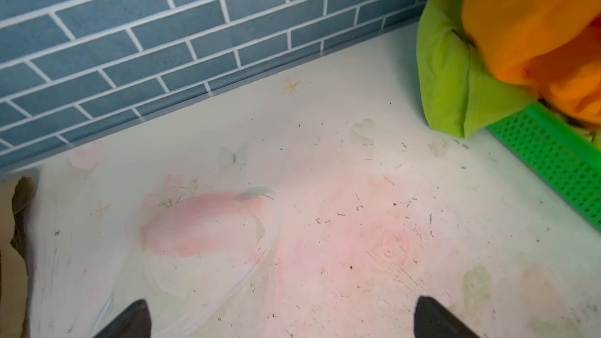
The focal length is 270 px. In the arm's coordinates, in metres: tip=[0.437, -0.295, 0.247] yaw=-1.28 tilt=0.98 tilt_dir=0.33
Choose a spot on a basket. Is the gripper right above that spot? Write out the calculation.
Basket: pixel (580, 178)
Spot straight below the gripper: (291, 313)
Error right in the picture ≈ 0.315 m
Error up in the picture ≈ 0.114 m
Picture right, in the arm's axes = (cos(yaw), sin(yaw)) = (cos(-1.28), sin(-1.28)) = (0.287, -0.958)
Picture up, in the arm's axes = (-sin(yaw), cos(yaw)) = (0.958, 0.287)
Move = error right × picture right + error up × picture up = 0.315 × (0.287, -0.958) + 0.114 × (0.958, 0.287) = (0.200, -0.269) m
Goal = tip + move = (0.437, -0.295) + (0.200, -0.269) = (0.637, -0.564) m
Length of the move = √(0.200² + (-0.269)²) = 0.335 m
Lined up (within 0.02 m)? 0.335 ≥ 0.02, so no
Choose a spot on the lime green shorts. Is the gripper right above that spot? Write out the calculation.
Lime green shorts: pixel (451, 75)
Spot straight below the gripper: (291, 313)
Error right in the picture ≈ 0.200 m
Error up in the picture ≈ 0.229 m
Picture right, in the arm's axes = (cos(yaw), sin(yaw)) = (cos(-1.28), sin(-1.28)) = (0.287, -0.958)
Picture up, in the arm's axes = (-sin(yaw), cos(yaw)) = (0.958, 0.287)
Move = error right × picture right + error up × picture up = 0.200 × (0.287, -0.958) + 0.229 × (0.958, 0.287) = (0.277, -0.126) m
Goal = tip + move = (0.437, -0.295) + (0.277, -0.126) = (0.714, -0.421) m
Length of the move = √(0.277² + (-0.126)²) = 0.304 m
Lined up (within 0.02 m)? 0.304 ≥ 0.02, so no
